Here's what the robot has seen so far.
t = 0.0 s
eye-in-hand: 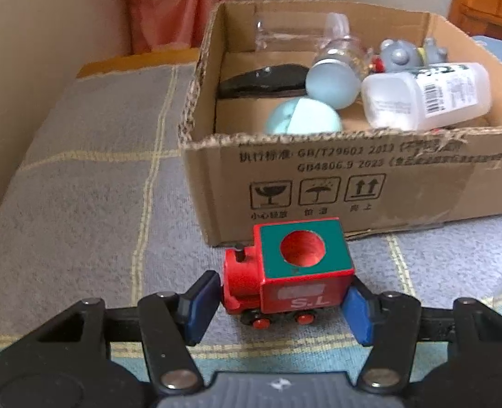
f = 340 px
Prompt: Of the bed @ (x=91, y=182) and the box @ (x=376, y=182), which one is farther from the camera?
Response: the bed

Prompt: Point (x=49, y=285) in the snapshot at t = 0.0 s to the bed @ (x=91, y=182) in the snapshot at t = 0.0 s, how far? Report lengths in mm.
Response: 84mm

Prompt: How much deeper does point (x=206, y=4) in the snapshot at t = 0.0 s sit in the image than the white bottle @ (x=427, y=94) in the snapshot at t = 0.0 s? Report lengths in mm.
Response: 425mm

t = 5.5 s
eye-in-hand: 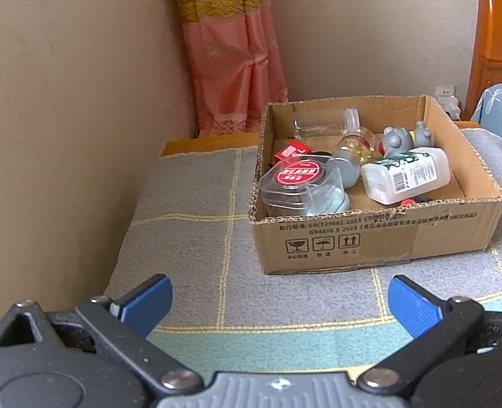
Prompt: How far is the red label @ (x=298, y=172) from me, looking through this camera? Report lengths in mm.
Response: 327mm

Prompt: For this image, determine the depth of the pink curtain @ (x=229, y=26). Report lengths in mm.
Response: 703mm

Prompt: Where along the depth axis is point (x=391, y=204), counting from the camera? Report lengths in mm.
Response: 347mm

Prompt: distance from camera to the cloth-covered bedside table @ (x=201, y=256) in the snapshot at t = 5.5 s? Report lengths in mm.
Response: 366mm

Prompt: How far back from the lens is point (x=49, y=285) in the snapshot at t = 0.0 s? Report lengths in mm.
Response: 175mm

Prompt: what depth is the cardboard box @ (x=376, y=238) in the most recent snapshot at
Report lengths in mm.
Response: 294mm

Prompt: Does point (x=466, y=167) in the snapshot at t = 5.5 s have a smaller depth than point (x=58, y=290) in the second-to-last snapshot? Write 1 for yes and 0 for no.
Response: 0

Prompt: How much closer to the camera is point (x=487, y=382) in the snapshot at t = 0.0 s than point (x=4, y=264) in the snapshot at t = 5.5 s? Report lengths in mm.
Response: 213mm

